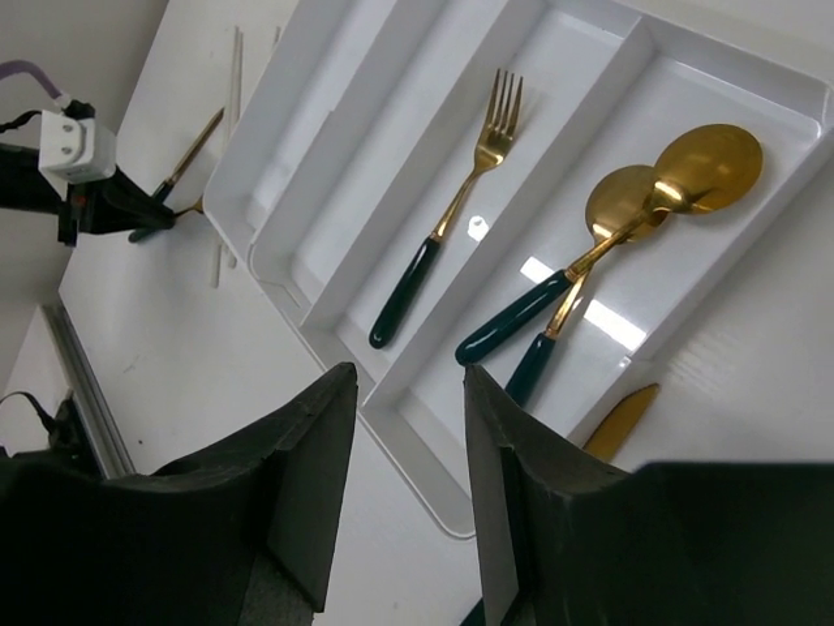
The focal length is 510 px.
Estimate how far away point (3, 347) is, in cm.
77.0
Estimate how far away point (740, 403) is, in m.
0.231
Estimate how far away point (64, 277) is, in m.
0.738
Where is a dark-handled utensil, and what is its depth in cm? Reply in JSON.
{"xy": [708, 168], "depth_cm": 23.1}
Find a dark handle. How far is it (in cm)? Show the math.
Position in the image: (395, 309)
Edge pixels: (374, 347), (433, 240)
Size in pixels = sqrt((433 - 374)^2 + (347 - 240)^2) = 122 px
Actual size: about 8.2 cm
Distance from the camera = focal length * actual size / size in pixels = 510 * 8.2 / 122 = 34.3 cm
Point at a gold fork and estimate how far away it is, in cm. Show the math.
Position in the image: (497, 137)
Edge pixels: (392, 340), (519, 77)
Size in pixels = sqrt((519 - 392)^2 + (340 - 77)^2) = 292 px
Actual size: about 18.6 cm
Distance from the camera = focal length * actual size / size in pixels = 510 * 18.6 / 292 = 32.5 cm
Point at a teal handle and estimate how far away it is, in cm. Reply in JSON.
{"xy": [523, 384], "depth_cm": 27.7}
